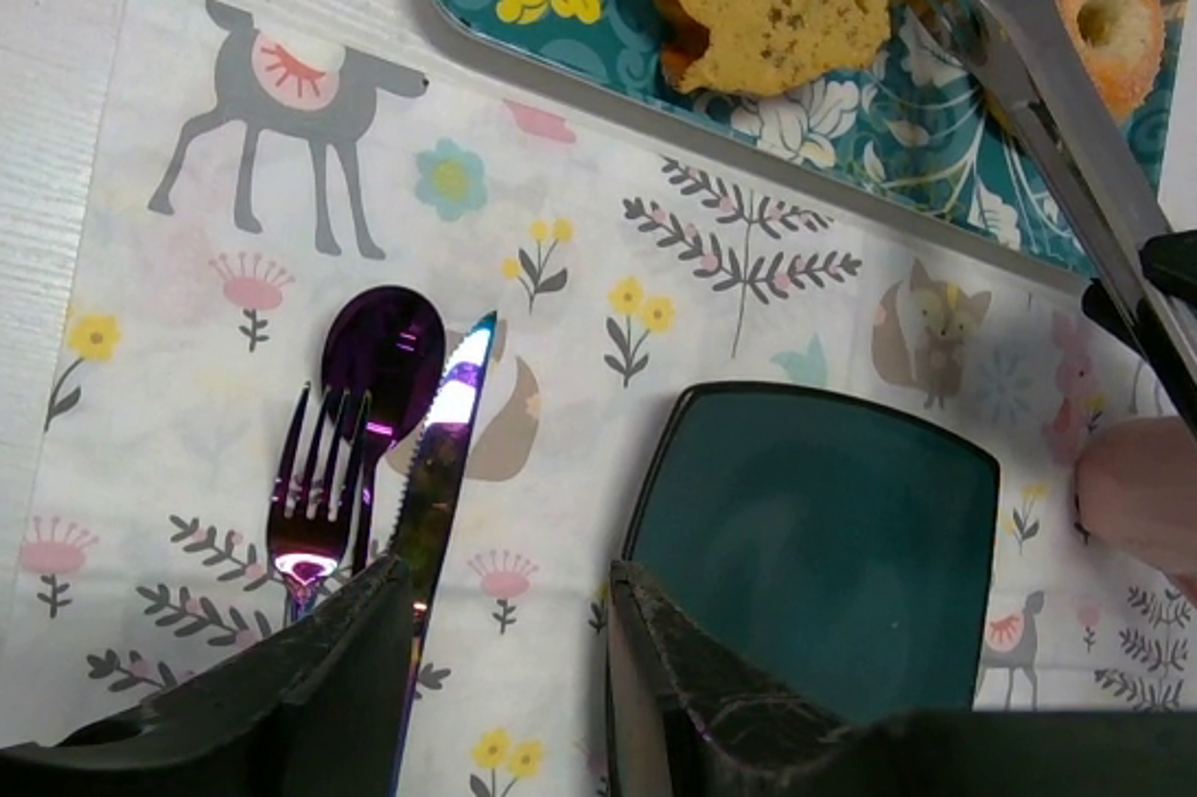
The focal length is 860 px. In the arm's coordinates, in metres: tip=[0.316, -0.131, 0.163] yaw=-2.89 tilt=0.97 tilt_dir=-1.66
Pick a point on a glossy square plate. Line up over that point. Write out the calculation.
Glossy square plate: pixel (815, 524)
Where the gripper would land: (330, 538)
Error right in the image ≈ 0.188 m
Error up in the image ≈ 0.001 m
Image right, in the arm's axes = (cos(yaw), sin(yaw)) = (cos(-2.89), sin(-2.89)) = (-0.969, -0.249)
Image up, in the arm's axes = (-sin(yaw), cos(yaw)) = (0.249, -0.969)
Move = error right × image right + error up × image up = 0.188 × (-0.969, -0.249) + 0.001 × (0.249, -0.969) = (-0.182, -0.048) m
Goal = tip + move = (0.316, -0.131) + (-0.182, -0.048) = (0.134, -0.179) m
Length of the move = √((-0.182)² + (-0.048)²) = 0.188 m
Lined up to begin with (within 0.02 m)? 0.188 ≥ 0.02, so no
